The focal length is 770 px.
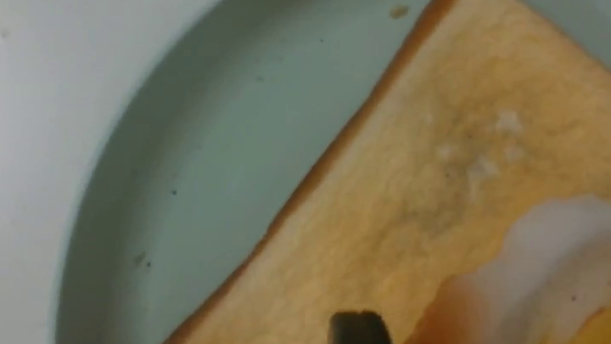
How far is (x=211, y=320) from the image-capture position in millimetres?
152

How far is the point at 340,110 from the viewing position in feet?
0.562

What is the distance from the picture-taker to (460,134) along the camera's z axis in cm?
15.6

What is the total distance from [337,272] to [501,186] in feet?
0.120

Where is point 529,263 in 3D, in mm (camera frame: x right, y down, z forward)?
(36, 15, 129)

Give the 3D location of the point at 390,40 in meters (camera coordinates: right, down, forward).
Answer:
(0.019, -0.029, 0.173)

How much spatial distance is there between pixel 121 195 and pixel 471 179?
0.072 meters

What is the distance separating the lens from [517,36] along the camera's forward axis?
0.158m

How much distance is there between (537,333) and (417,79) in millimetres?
57

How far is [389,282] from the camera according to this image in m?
0.154

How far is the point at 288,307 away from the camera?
153 mm

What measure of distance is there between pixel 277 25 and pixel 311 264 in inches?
2.10

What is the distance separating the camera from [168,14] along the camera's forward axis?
0.569 ft

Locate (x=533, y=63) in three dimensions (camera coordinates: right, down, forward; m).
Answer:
(0.045, -0.021, 0.158)

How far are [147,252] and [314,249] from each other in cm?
3.9

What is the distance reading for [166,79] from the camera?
0.157 metres

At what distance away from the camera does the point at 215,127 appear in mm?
169

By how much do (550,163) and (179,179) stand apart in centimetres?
7.7
